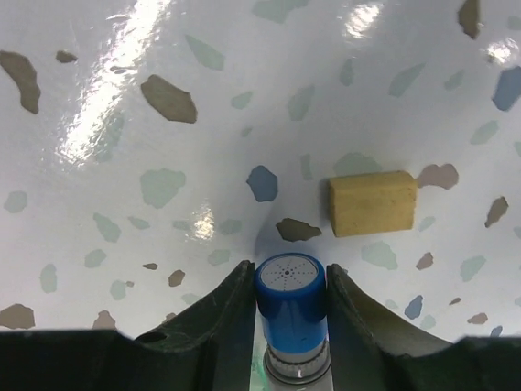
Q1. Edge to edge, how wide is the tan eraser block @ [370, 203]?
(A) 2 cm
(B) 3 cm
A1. (B) 3 cm

